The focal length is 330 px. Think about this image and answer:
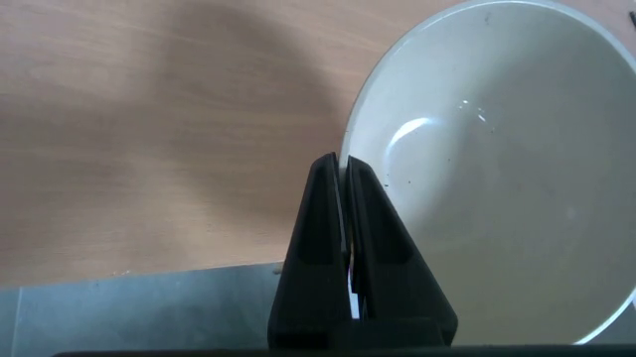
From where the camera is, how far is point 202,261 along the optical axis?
6.73 inches

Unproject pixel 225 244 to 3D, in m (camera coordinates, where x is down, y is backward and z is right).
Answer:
(0.035, -0.179, -0.051)

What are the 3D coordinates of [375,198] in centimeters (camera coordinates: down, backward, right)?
(0.5, -9.7, 1.8)

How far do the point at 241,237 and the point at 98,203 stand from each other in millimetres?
73

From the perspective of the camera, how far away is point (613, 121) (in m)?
0.14

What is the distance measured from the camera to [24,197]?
0.475 ft

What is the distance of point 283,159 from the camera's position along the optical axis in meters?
0.21

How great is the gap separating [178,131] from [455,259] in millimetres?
170

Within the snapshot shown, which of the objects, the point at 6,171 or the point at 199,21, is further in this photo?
the point at 199,21

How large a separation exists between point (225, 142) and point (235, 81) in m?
0.05

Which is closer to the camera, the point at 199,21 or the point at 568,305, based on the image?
the point at 568,305

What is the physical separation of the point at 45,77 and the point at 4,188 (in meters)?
0.06

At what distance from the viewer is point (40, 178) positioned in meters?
0.15

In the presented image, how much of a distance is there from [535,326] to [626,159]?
0.09 m

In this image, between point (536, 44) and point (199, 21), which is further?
point (199, 21)

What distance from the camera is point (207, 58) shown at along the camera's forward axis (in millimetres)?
211

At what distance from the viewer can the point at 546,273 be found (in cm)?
15.7

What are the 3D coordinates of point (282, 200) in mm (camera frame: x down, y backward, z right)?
(12, -204, -21)

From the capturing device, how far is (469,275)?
0.17 metres

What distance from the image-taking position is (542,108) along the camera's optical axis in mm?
160
